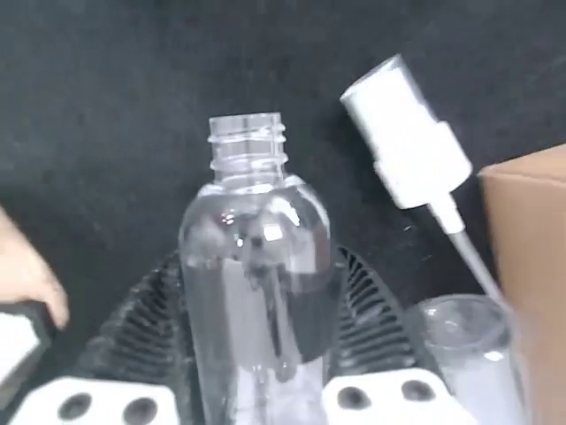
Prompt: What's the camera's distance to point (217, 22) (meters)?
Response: It's 0.133 m away.

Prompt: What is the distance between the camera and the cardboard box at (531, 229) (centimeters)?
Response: It's about 12.1 cm away.

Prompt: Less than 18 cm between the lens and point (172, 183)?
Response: yes

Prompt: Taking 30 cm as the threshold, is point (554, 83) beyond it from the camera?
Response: no

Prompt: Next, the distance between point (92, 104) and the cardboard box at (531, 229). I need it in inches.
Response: Estimated: 5.7 in.

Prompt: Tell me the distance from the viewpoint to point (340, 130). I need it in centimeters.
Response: Its depth is about 14.1 cm.

